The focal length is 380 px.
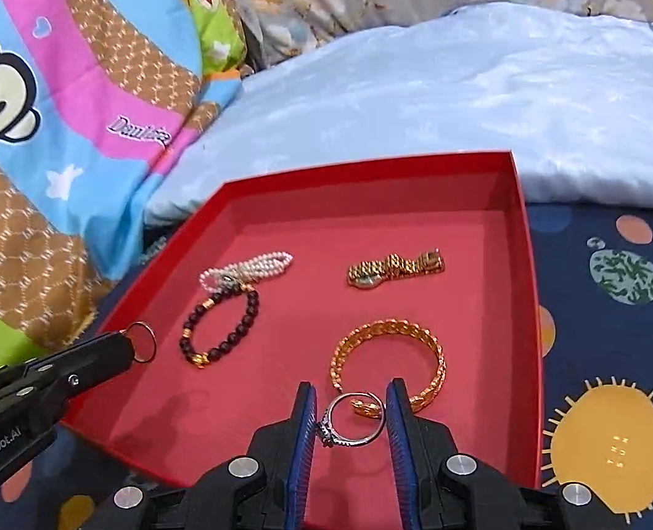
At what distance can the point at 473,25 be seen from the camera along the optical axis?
0.73 metres

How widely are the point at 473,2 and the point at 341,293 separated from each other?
0.94 m

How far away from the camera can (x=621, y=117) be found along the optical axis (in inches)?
10.92

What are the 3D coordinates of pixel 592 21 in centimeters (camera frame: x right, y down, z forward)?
(61.8, -61.4, 61.1)

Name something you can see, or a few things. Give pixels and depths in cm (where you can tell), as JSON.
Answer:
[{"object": "monkey-print blanket", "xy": [10, 90]}, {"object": "gold cuff", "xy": [386, 357], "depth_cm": 19.3}, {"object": "red tray", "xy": [528, 354]}, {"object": "silver ring", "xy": [349, 427]}]

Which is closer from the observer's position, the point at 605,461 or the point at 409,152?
the point at 605,461

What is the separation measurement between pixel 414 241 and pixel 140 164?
0.36m

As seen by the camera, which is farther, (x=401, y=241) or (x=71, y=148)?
(x=71, y=148)

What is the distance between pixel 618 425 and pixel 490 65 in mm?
525

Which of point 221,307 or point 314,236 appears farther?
point 314,236

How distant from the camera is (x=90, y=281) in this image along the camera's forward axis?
0.35 m

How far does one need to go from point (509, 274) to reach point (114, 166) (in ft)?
1.54

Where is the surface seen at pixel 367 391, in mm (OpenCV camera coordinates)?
(20, 62, 180)

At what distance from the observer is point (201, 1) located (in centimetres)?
71.3

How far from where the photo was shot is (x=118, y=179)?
413 millimetres

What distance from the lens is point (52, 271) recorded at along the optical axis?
1.122ft

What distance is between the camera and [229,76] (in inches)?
28.33

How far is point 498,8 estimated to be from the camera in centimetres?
71.8
